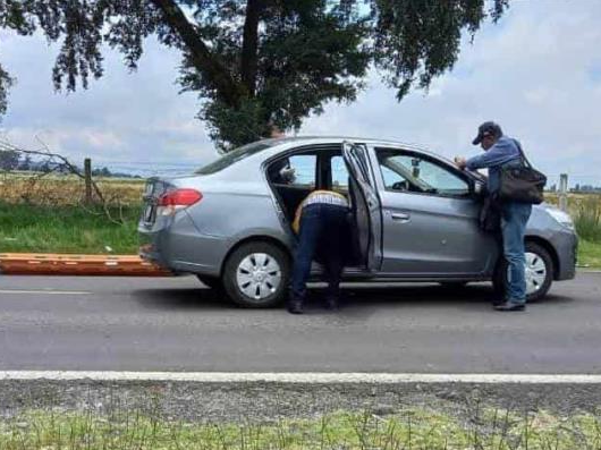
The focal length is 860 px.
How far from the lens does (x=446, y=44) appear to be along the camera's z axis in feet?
54.3

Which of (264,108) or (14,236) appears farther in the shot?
(264,108)

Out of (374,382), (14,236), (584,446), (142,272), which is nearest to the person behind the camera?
(584,446)

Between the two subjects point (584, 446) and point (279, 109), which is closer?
point (584, 446)

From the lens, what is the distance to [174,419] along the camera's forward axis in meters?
4.55

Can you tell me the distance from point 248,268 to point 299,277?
0.54 metres

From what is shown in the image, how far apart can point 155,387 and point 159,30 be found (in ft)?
54.6

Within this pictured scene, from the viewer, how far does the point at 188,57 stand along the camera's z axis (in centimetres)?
2011

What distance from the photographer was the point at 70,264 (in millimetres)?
10819

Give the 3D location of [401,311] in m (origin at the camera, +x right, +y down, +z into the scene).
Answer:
(0.99, 0.84, 8.40)

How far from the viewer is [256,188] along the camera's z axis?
8.16m

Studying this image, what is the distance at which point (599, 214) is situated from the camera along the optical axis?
17.7 m

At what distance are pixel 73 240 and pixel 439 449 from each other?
38.0 ft

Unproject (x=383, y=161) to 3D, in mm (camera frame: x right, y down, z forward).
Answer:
(822, -627, 8467)

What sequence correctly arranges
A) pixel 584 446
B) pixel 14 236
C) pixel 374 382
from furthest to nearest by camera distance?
1. pixel 14 236
2. pixel 374 382
3. pixel 584 446

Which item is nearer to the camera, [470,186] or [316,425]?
[316,425]

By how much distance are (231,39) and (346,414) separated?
1625cm

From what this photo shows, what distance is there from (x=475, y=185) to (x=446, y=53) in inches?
337

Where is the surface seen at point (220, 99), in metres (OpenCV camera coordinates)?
(-1.80, -2.85, 19.51)

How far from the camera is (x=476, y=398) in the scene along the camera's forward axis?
508 centimetres

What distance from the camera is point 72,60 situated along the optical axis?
2118cm

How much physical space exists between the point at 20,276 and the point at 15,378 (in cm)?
541

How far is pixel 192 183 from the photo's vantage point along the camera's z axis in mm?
8073
